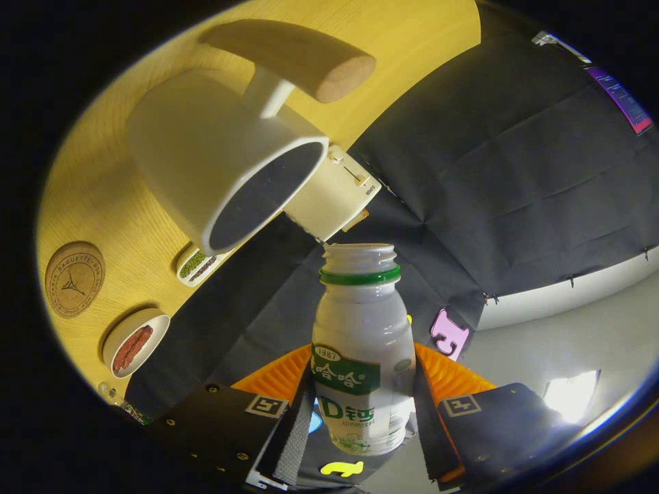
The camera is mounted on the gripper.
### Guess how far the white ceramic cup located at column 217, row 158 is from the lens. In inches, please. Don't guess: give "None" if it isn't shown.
3.1 inches.

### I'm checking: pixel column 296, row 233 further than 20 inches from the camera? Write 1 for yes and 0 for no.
1

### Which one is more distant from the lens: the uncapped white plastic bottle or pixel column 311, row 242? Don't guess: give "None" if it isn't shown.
Pixel column 311, row 242.

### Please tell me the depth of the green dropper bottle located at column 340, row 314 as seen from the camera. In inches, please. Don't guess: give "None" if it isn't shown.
None

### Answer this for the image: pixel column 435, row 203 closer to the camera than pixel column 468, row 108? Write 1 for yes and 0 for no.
0

